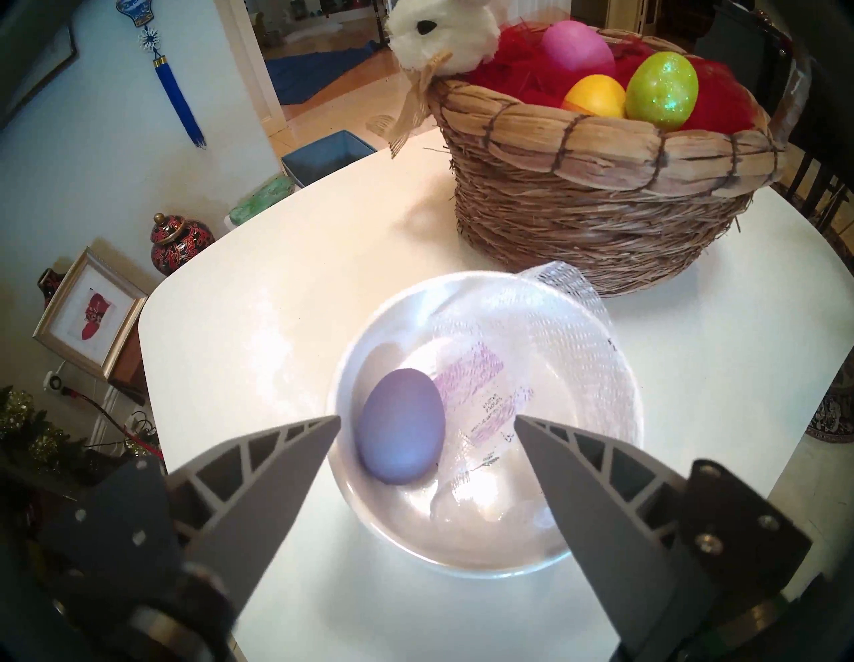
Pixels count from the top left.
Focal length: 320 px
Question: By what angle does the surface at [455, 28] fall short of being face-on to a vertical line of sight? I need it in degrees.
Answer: 76°

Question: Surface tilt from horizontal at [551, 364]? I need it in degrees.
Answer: 43°

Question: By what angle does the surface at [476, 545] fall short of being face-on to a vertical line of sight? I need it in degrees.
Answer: 59°

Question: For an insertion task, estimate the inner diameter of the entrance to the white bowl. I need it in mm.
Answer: 125 mm

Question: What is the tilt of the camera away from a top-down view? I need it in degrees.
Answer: 33°

